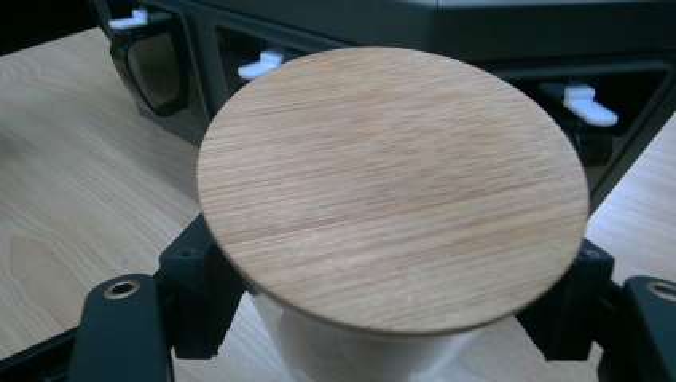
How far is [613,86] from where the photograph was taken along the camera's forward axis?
139 mm

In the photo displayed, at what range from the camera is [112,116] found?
1.044ft

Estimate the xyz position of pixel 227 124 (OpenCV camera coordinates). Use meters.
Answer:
(-0.023, -0.014, 0.072)

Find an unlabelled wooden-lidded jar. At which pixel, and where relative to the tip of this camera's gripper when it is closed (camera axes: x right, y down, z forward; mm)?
[391,191], offset (1, -6, -51)

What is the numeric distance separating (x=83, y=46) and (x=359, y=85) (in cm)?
50.3

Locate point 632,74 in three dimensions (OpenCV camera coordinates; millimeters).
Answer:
(116, -46, 135)

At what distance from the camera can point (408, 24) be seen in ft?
0.349

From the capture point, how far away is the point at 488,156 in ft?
0.221

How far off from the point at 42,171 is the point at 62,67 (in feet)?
0.635

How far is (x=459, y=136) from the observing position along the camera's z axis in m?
0.070

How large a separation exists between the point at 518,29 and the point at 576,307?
0.094 metres

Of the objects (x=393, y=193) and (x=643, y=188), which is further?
(x=643, y=188)

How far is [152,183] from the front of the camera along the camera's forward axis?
253 millimetres

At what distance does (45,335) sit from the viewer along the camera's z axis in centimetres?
17.3

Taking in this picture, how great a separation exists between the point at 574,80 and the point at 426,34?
0.073m

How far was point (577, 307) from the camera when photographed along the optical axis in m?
0.069

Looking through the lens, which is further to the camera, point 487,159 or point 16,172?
point 16,172

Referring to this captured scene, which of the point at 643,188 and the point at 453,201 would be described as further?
the point at 643,188
